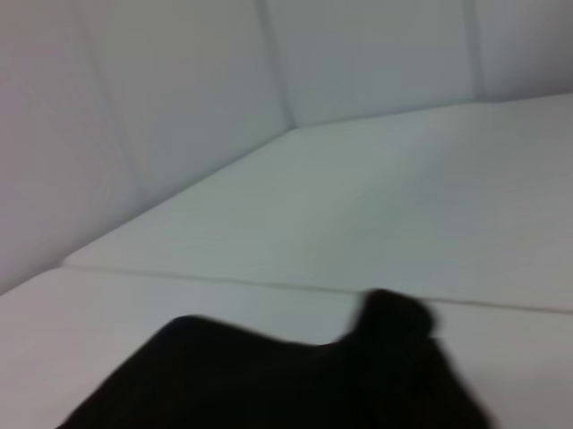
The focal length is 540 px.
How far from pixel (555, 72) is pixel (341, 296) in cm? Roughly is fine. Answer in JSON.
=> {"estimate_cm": 60}
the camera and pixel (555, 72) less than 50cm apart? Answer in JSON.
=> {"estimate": false}
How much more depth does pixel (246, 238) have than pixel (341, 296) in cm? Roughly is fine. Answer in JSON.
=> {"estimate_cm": 20}
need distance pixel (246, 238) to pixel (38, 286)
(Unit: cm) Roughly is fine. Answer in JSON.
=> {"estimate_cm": 29}
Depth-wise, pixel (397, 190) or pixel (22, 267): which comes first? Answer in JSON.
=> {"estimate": "pixel (397, 190)"}
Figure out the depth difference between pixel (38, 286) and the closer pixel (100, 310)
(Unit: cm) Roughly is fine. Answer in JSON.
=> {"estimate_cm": 13}
